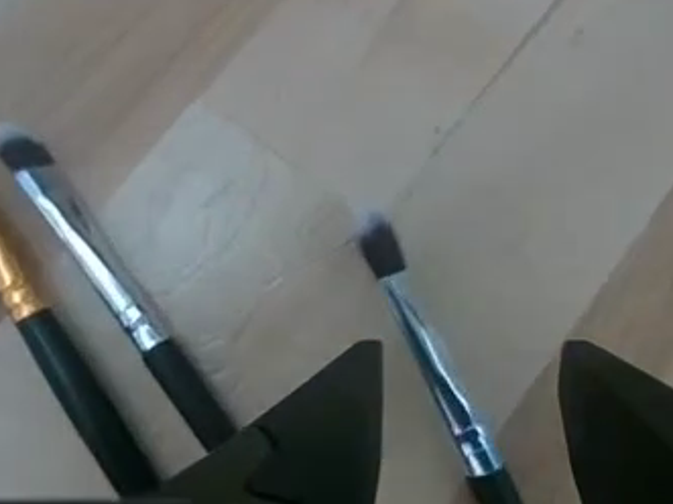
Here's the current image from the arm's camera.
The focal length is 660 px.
Hit the silver ferrule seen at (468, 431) sideways toward the farthest side edge of the frame. Which way is that, right or left?
left
Would the silver ferrule be right of centre in a horizontally flipped copy of this image?
no
If I add a logo on one half, which half makes it overlap the thin paintbrush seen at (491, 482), left or right?
right
